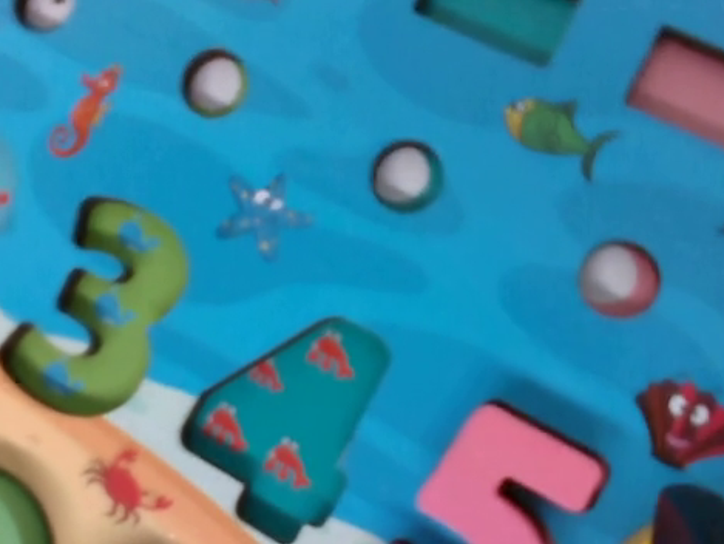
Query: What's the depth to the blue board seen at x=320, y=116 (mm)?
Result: 155mm.
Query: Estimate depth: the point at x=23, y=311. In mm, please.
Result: Estimated at 161mm.
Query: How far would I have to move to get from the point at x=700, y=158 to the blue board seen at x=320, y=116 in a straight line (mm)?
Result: roughly 60mm
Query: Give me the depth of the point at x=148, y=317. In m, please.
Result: About 0.158m.
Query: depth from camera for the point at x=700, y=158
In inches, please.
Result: The point at x=700, y=158 sits about 5.6in away.
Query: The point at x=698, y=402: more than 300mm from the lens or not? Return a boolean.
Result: False
